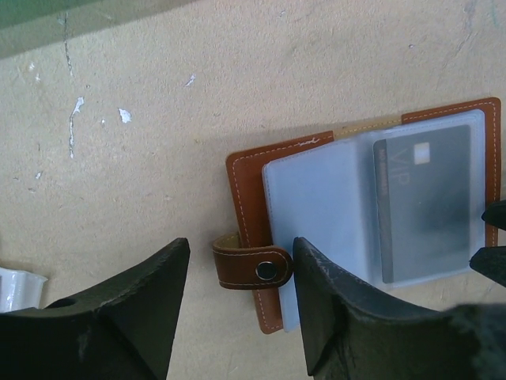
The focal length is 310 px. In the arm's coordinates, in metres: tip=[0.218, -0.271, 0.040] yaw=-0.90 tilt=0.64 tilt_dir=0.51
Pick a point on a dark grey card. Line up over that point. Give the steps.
Dark grey card: pixel (422, 168)
Spot straight below the gripper: (239, 244)
Gap right in the picture ≈ 0.101 m
Gap up in the picture ≈ 0.034 m
Picture right, in the arm's axes = (cos(yaw), sin(yaw)) = (cos(-0.90), sin(-0.90)) = (0.622, -0.783)
Picture up, in the arm's axes = (-sin(yaw), cos(yaw)) = (0.783, 0.622)
Move = gap right · picture right + gap up · picture up = 0.101 · (0.622, -0.783) + 0.034 · (0.783, 0.622) = (0.089, -0.058) m
Target = tip + move = (0.218, -0.271) + (0.089, -0.058) = (0.307, -0.329) m
Length of the move = √(0.089² + (-0.058)²) = 0.106 m
Lined up to begin with (within 0.02 m)? 0.106 ≥ 0.02, so no
